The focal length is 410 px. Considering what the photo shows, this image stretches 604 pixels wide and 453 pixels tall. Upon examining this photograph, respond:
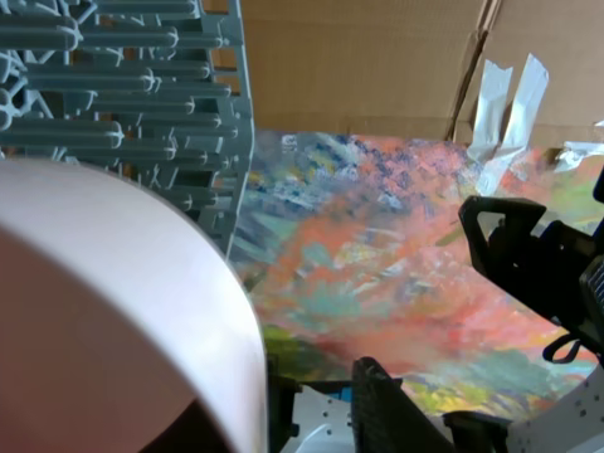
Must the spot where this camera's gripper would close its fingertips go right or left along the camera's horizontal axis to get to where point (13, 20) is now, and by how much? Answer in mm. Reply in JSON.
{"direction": "left", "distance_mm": 120}

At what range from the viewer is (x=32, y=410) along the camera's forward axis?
12.5cm

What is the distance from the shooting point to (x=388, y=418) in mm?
64

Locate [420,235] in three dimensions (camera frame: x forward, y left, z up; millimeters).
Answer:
(1088, -317, -25)

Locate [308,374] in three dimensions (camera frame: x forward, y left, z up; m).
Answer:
(1.799, -0.030, -0.652)

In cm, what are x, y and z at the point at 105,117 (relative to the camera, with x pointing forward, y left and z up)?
(34.9, 16.8, 9.3)

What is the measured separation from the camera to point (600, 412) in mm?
375

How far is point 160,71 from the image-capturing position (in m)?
0.353

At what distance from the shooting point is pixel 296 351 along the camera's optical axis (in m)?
1.641

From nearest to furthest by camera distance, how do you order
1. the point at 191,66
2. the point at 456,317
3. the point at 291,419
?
the point at 191,66
the point at 291,419
the point at 456,317

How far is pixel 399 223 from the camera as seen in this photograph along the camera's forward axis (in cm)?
105.6

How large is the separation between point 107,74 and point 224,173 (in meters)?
0.265

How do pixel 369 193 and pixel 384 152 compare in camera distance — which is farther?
pixel 369 193

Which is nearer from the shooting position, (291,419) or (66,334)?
(66,334)

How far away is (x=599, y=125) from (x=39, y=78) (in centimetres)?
91.3

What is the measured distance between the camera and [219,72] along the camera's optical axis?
0.457 meters

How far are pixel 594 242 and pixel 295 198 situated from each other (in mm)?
771

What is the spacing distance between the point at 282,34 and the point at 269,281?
78.9 centimetres

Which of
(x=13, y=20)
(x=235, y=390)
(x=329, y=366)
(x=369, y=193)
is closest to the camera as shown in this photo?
(x=235, y=390)

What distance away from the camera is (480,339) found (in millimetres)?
1489

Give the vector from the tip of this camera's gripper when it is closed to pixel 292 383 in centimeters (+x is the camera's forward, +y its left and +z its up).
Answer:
(36.3, 1.1, -14.2)

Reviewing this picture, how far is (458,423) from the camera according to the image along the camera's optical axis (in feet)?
1.591

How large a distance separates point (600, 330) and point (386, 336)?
1.361 m

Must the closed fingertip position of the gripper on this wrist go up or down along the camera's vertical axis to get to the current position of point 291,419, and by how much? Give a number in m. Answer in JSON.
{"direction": "down", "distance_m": 0.169}

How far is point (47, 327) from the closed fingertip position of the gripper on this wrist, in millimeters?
80

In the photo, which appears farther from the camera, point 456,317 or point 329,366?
point 329,366

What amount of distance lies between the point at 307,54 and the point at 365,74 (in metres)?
0.110
